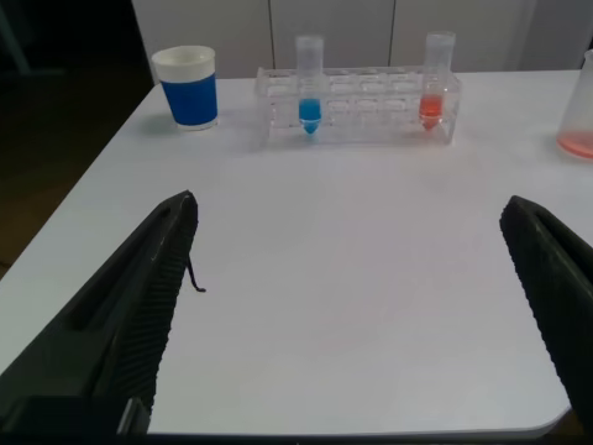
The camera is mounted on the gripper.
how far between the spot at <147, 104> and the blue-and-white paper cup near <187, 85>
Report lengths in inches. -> 5.7 in
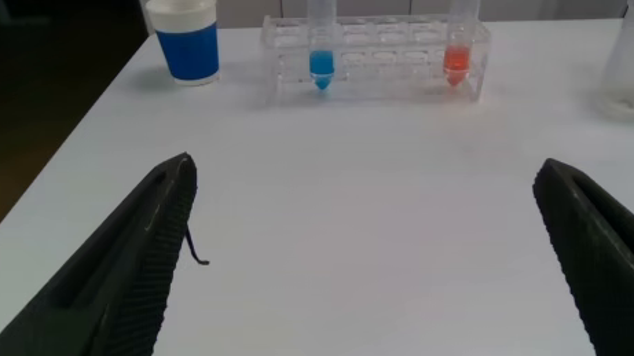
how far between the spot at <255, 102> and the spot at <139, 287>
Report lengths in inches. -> 17.2 in
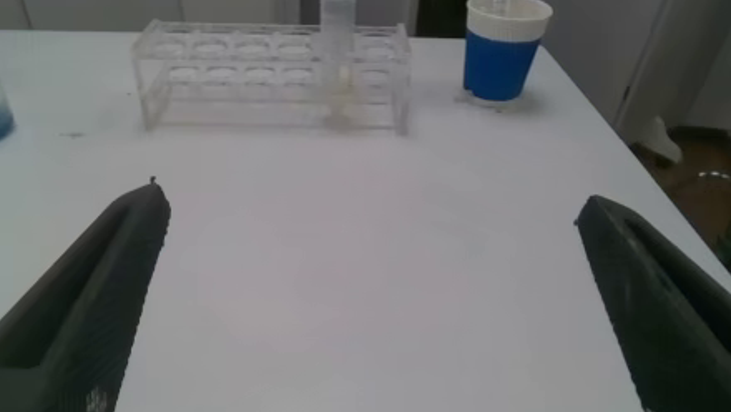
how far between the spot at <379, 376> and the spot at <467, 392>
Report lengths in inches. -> 1.8 in
